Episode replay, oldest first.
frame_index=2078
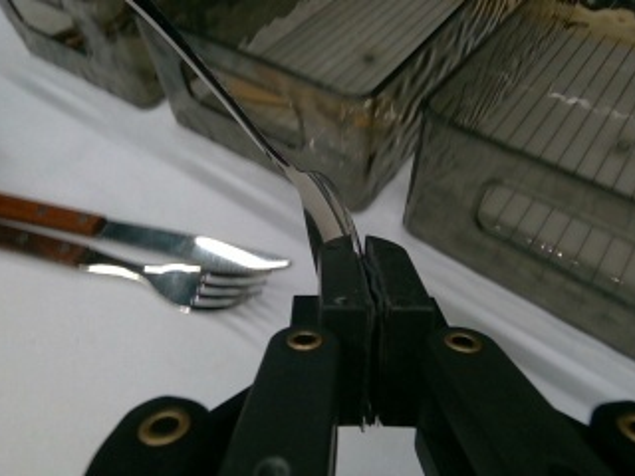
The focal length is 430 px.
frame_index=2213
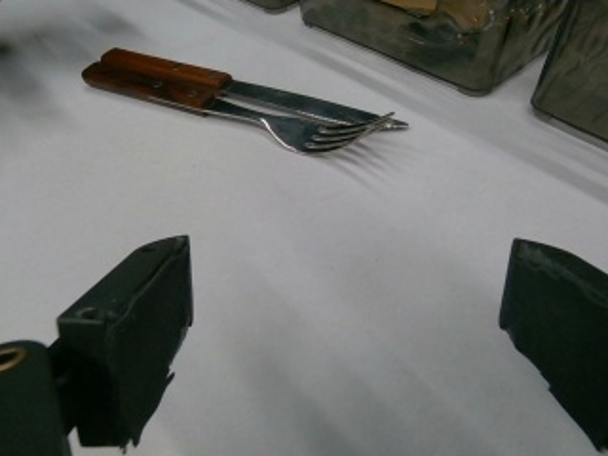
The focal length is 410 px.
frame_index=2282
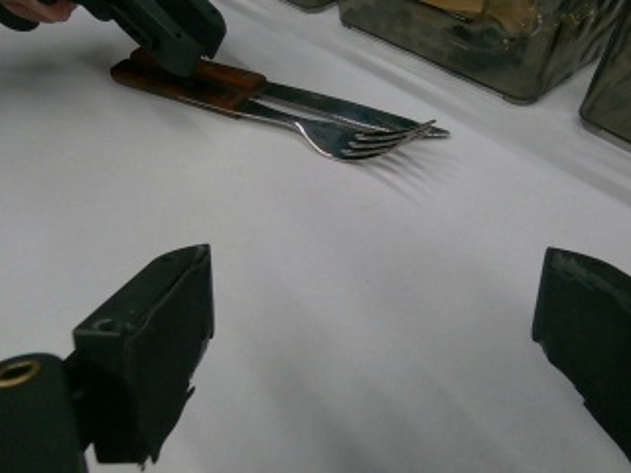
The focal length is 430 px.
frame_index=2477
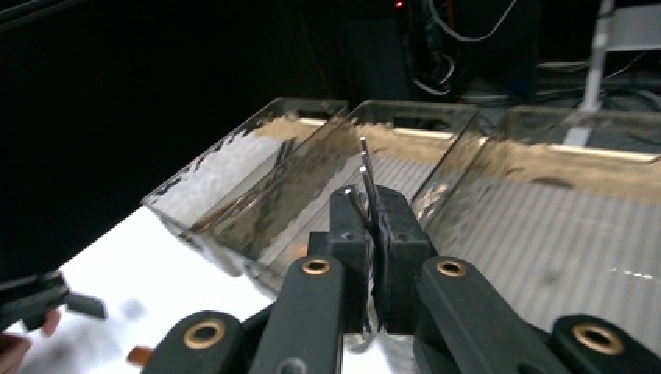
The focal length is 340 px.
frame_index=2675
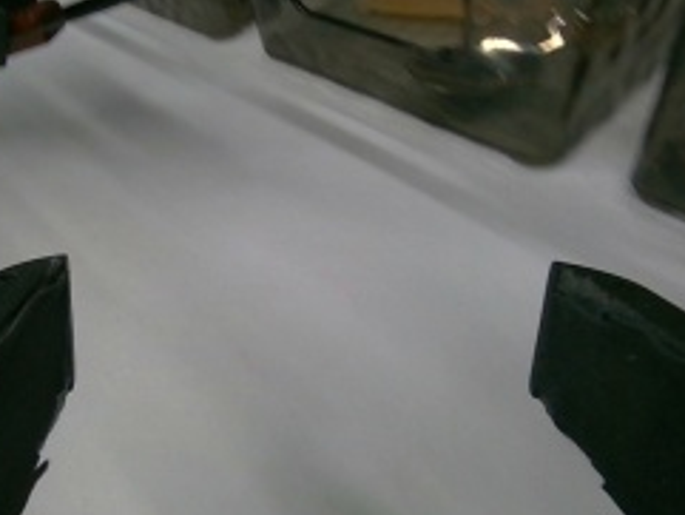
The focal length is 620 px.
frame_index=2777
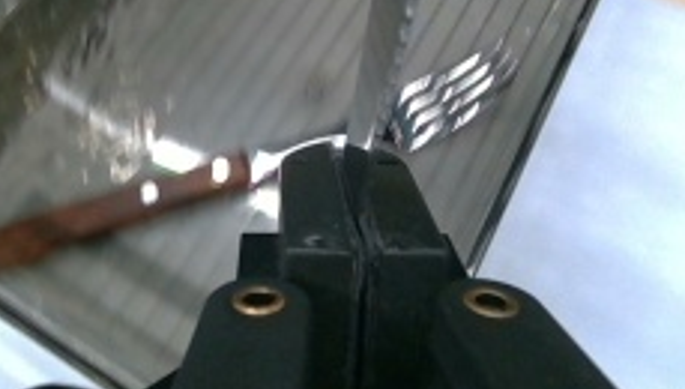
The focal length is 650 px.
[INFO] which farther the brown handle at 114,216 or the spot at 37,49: spot at 37,49
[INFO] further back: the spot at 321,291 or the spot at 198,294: spot at 198,294
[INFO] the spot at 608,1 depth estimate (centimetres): 28.3
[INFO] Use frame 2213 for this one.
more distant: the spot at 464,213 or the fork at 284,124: fork at 284,124
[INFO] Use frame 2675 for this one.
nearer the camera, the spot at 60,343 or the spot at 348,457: spot at 60,343
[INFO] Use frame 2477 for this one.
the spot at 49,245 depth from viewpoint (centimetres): 89.4
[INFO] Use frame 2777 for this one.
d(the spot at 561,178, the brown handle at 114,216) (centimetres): 16.5
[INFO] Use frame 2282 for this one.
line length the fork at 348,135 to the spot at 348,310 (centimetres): 9.4
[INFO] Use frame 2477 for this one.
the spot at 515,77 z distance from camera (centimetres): 144.9
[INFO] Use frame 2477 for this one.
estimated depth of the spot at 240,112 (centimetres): 125.5
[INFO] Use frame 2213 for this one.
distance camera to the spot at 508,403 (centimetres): 12.2
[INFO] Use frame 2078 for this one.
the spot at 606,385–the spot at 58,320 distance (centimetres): 24.9
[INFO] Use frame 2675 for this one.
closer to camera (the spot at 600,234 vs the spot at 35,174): spot at 600,234
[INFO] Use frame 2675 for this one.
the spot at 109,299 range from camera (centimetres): 20.5
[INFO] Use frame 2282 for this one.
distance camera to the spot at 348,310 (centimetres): 15.1
